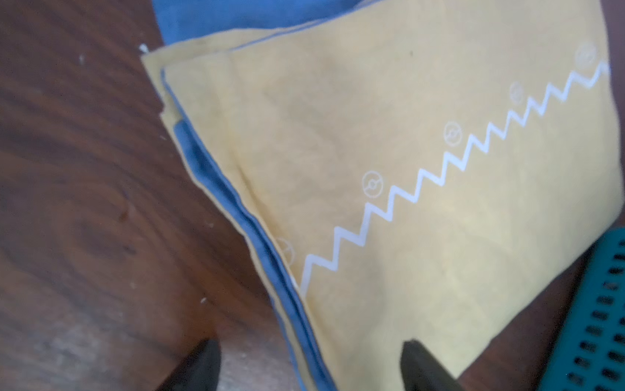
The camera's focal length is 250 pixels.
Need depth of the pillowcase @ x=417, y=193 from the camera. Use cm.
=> 11.8
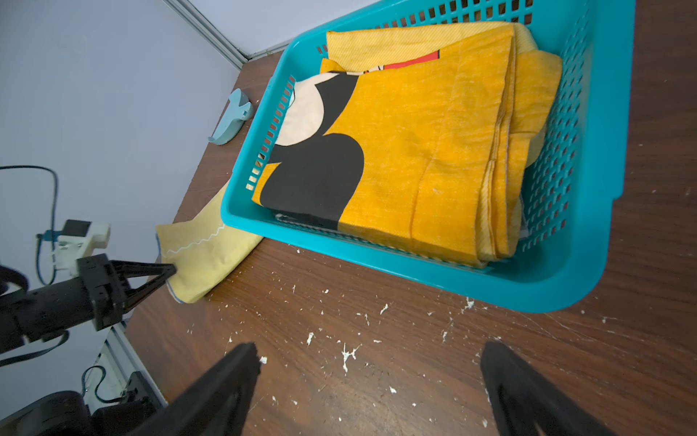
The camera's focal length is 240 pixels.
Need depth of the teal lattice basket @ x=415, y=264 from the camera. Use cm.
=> 16.4
